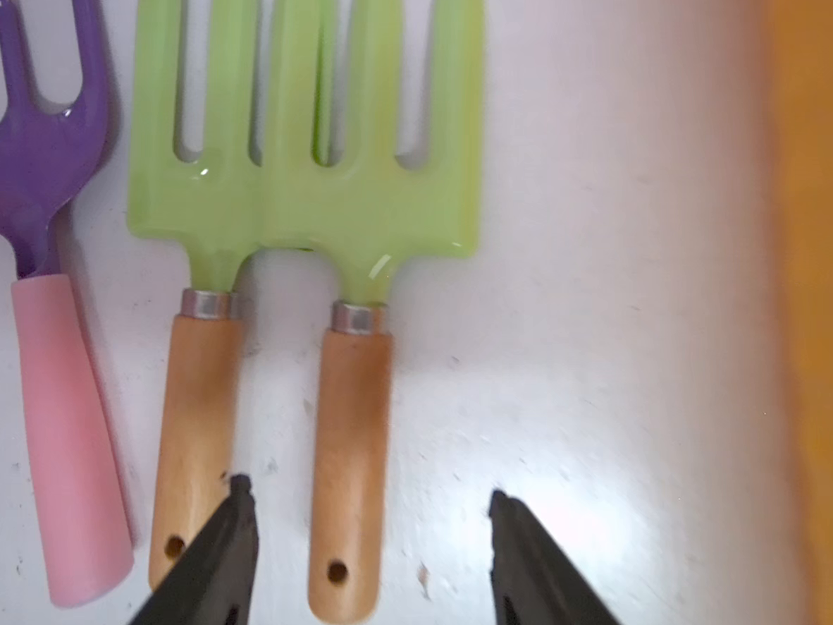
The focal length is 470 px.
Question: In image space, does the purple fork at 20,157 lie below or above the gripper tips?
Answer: above

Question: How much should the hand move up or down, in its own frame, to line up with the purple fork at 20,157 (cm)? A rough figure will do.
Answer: up 4 cm

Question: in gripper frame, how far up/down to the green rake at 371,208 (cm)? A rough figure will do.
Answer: up 3 cm

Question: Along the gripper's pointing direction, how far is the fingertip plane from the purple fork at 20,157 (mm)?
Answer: approx. 103 mm

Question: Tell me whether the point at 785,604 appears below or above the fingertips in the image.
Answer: below

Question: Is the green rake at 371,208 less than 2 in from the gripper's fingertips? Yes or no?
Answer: no

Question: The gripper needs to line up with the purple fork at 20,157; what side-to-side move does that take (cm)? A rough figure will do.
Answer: left 12 cm

